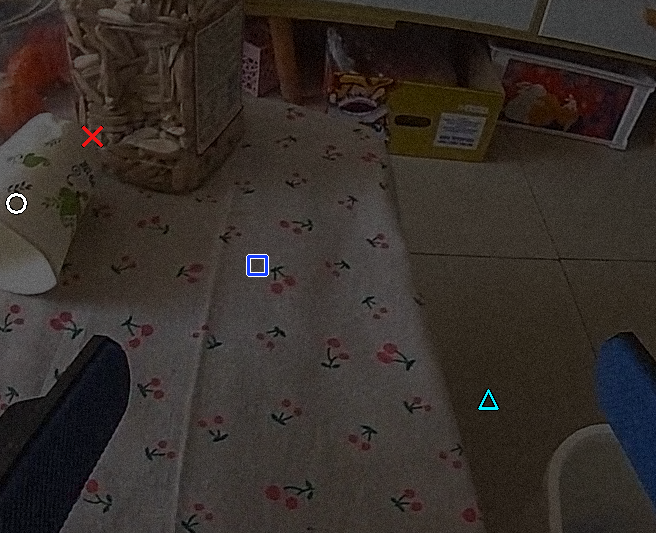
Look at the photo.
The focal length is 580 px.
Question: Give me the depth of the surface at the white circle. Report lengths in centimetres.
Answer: 23.3

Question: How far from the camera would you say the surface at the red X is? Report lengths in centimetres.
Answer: 31.3

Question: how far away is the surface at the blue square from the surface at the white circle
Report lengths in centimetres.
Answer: 12.3

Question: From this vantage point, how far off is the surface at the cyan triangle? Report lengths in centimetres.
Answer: 62.1

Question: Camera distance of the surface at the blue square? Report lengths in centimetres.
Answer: 29.3

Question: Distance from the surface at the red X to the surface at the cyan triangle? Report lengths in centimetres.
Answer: 49.5

